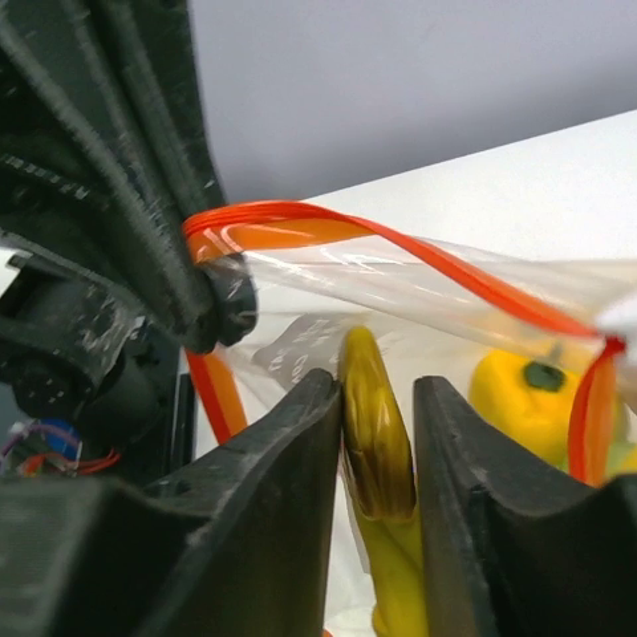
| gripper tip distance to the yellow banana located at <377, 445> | 26mm. |
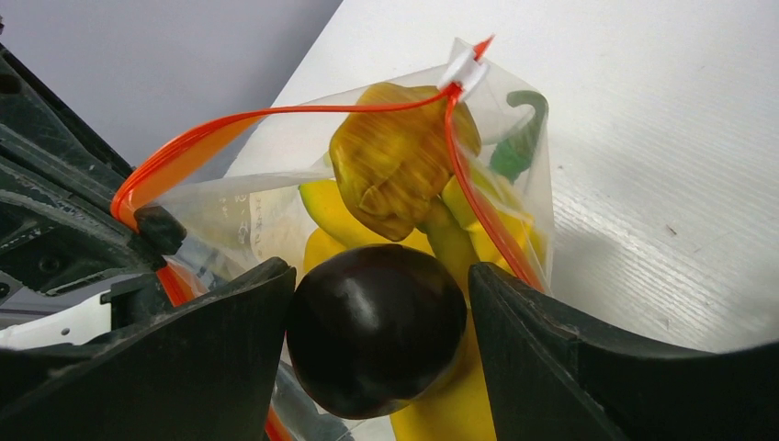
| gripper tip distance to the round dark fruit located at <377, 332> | 33mm. |
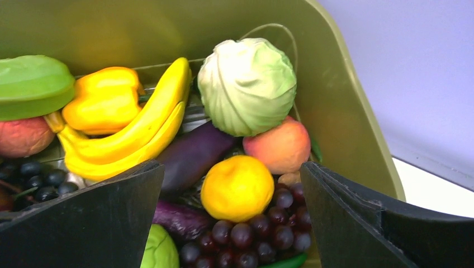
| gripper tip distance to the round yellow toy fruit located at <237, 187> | 85mm. |
